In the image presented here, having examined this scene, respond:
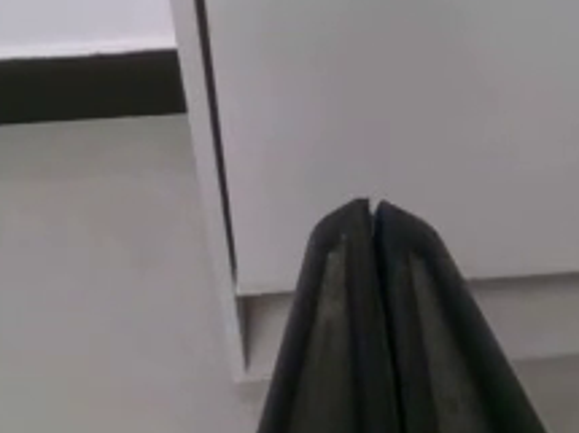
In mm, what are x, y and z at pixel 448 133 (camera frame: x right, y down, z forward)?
(65, -34, 361)

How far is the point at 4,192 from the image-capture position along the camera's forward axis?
62.8 centimetres

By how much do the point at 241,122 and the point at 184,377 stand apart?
0.844ft

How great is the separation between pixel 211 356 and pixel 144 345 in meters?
0.045

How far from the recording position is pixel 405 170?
14.89 inches

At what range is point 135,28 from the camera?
61.0 cm

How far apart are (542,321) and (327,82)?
29.8cm

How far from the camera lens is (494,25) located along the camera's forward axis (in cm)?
31.6

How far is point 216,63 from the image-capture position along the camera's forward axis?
1.038ft

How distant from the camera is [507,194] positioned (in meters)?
0.400

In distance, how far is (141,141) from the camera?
0.651 meters

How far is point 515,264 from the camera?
44.9 centimetres

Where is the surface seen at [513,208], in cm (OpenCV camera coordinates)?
(10.4, -0.3, 40.8)

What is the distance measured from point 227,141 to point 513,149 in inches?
4.79

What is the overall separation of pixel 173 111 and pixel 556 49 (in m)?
0.387

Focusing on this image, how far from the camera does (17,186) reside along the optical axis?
631 mm

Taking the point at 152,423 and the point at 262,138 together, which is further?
the point at 152,423

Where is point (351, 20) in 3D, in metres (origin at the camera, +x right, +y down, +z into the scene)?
(0.021, -0.068, 0.307)

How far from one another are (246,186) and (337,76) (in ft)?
0.231
